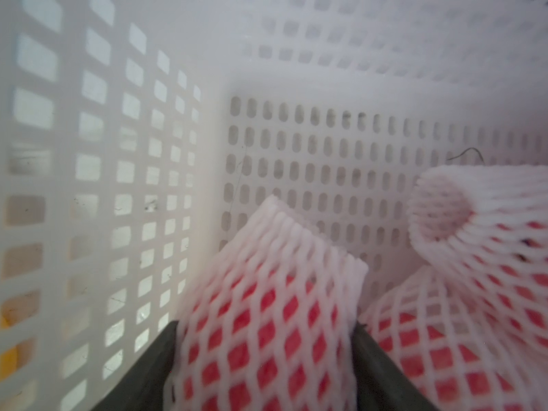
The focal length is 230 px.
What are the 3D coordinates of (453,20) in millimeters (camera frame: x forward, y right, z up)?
(99, 74, 71)

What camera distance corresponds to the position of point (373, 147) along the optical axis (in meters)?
0.141

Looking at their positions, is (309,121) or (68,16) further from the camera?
(309,121)

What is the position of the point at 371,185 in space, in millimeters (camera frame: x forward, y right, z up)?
(143, 58, 12)

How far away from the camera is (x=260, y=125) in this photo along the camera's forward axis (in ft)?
0.435

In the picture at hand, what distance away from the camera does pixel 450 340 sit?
87 mm

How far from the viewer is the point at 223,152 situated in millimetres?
130

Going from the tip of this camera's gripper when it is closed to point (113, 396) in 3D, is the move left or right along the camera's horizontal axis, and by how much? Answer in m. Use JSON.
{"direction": "left", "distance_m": 0.029}

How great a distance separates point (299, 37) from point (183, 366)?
0.129 meters

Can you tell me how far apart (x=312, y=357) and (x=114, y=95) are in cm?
9.3

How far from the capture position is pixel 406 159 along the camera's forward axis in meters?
0.143

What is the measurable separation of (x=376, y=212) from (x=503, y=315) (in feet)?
0.225

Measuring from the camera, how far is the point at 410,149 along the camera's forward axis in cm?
14.3

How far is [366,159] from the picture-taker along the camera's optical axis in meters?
0.141

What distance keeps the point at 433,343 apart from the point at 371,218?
0.227 feet

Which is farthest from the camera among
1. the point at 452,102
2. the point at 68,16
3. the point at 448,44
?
the point at 452,102

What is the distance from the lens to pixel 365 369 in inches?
2.51

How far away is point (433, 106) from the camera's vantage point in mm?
139

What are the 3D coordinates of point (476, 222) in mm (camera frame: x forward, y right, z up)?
(89, 74, -6)

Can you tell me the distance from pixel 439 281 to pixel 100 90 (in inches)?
5.56

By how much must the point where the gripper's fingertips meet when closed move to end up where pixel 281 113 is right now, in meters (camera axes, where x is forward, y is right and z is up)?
(0.038, 0.010, 0.099)

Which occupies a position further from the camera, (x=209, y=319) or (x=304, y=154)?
(x=304, y=154)

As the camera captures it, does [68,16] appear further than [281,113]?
No

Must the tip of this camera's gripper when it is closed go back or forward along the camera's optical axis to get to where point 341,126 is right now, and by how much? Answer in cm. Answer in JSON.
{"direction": "forward", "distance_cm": 4.2}

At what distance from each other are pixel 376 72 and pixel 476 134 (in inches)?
2.90

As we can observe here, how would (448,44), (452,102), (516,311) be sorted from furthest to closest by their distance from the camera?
(452,102) > (448,44) > (516,311)

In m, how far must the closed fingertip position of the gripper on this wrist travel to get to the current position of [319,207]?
0.073
